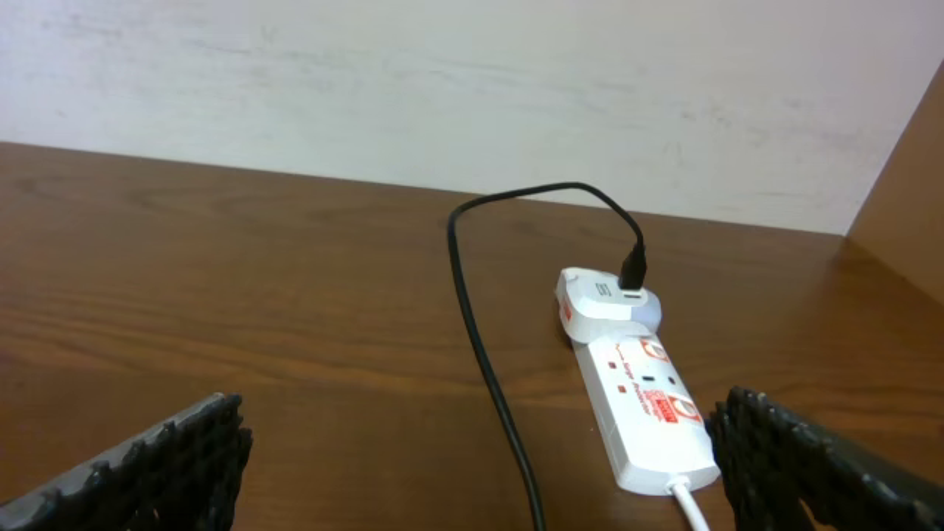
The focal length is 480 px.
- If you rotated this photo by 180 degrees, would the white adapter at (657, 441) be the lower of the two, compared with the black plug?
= no
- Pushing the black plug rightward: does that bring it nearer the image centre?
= no
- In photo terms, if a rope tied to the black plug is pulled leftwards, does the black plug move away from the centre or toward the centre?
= toward the centre
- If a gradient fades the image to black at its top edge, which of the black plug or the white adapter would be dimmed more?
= the black plug
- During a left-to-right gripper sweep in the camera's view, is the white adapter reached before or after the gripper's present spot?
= after
